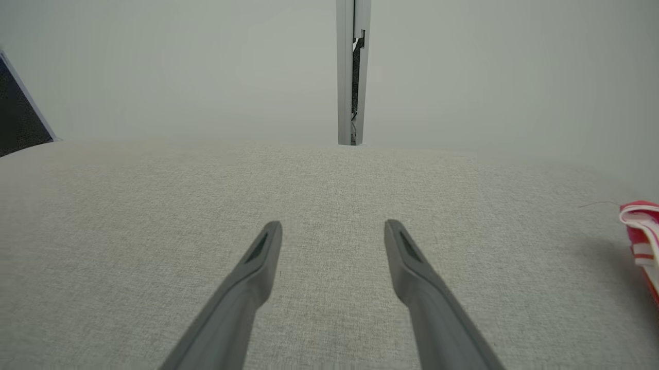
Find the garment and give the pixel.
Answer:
(644, 236)

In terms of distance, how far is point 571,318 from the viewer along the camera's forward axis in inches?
6.32

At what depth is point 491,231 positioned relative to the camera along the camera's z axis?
0.734ft

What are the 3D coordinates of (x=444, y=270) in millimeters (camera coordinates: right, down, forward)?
(86, 48, 189)

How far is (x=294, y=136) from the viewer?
698 mm

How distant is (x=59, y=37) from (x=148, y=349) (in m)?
0.94

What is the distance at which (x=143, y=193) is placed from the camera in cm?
27.4

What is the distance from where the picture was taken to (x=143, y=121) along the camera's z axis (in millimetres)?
737

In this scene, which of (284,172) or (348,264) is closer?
(348,264)

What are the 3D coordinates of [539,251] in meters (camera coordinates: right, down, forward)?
(0.174, 0.038, 0.206)

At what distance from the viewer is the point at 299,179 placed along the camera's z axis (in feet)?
0.96

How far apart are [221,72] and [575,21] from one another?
2.514ft

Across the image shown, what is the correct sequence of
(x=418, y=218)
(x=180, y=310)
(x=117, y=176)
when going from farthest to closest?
(x=117, y=176) > (x=418, y=218) > (x=180, y=310)

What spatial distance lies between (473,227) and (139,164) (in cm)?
40.8

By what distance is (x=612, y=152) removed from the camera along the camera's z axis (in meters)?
0.59

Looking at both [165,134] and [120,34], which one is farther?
[165,134]

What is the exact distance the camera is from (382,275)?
186 mm

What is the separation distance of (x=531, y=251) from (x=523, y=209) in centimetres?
6.3
